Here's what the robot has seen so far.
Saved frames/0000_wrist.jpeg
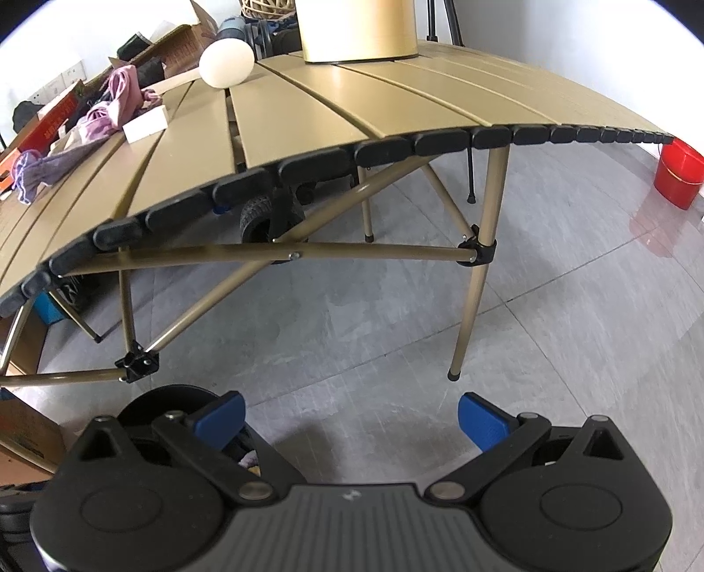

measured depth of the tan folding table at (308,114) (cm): 15.8
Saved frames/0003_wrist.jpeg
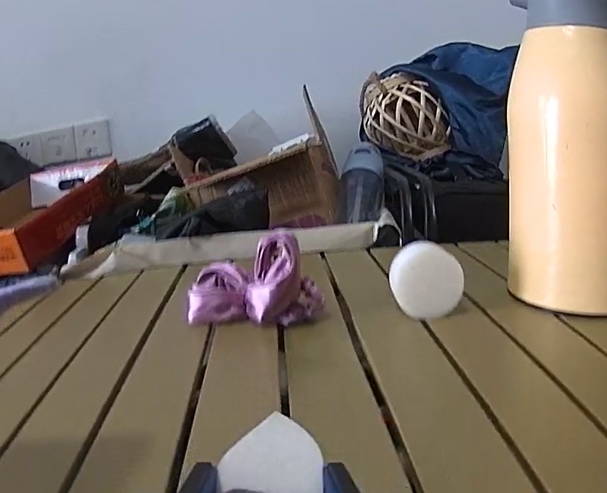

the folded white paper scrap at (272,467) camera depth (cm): 13.9
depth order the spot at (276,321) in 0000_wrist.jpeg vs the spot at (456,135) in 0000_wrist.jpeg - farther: spot at (276,321) in 0000_wrist.jpeg
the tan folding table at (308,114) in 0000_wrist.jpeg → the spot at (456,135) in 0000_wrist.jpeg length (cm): 8.4
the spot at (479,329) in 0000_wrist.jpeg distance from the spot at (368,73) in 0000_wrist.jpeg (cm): 54.0
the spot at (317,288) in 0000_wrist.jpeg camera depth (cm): 75.4
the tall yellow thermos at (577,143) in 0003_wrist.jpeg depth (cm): 41.6
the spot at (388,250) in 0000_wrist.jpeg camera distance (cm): 29.2
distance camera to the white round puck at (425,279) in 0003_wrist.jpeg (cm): 45.4
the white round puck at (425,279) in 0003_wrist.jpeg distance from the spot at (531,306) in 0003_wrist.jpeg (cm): 11.2
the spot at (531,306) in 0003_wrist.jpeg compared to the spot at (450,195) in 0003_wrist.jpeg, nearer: spot at (531,306) in 0003_wrist.jpeg
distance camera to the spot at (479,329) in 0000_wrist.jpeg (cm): 64.4
